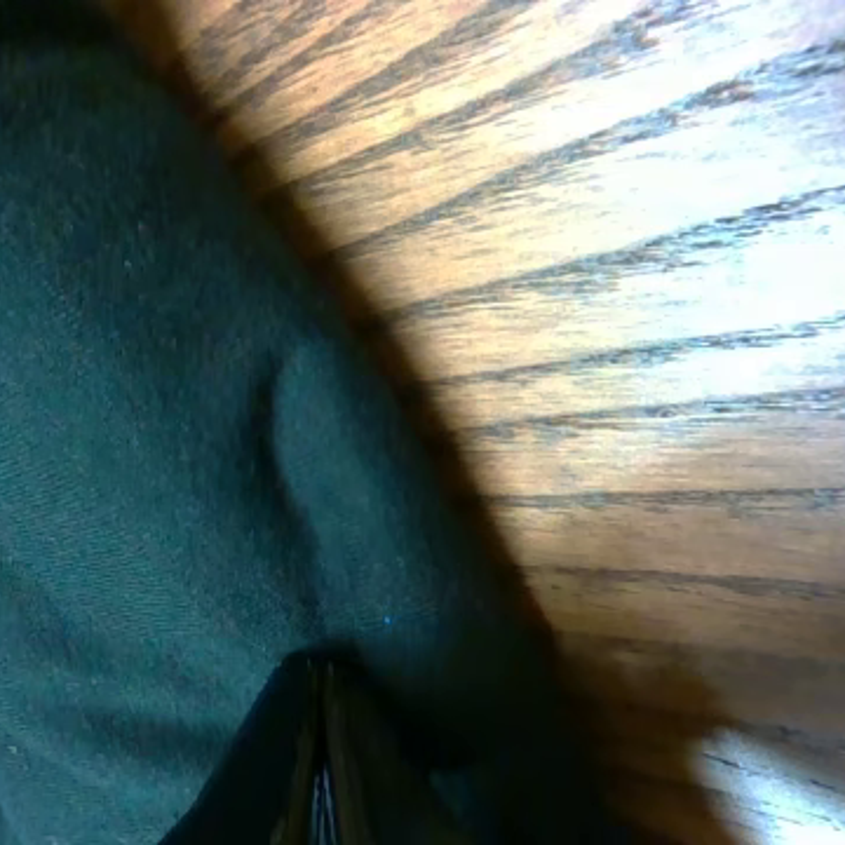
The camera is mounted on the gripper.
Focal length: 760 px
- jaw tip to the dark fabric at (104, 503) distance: 0.042 m
